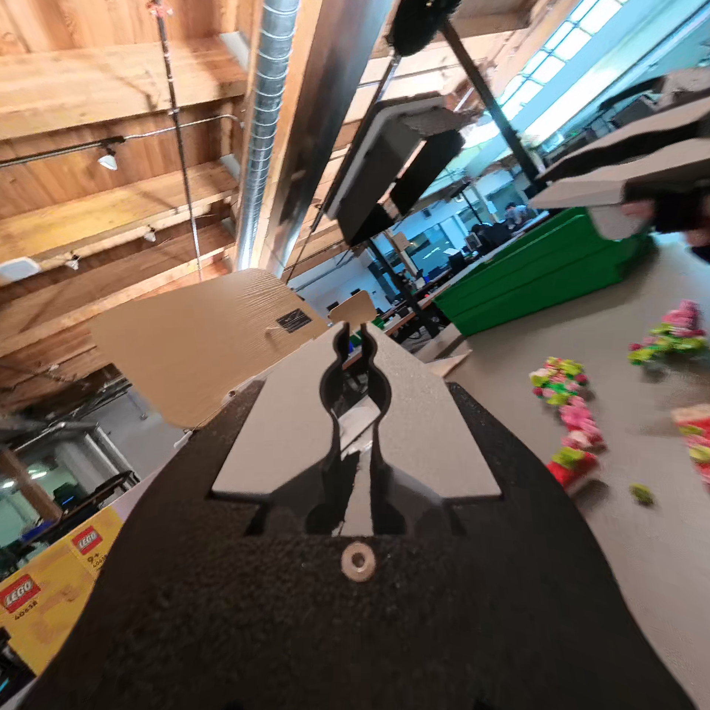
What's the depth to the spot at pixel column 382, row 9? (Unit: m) Looks like 1.808 metres.
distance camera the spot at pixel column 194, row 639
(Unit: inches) Looks like 1.6 inches.
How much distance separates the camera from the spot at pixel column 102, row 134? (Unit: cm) The depth is 247.7 centimetres.
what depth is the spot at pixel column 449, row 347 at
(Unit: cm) Around 61.3 centimetres.
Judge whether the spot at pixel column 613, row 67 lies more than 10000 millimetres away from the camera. no
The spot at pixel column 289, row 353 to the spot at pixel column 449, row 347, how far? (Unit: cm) It's about 32.2 centimetres.
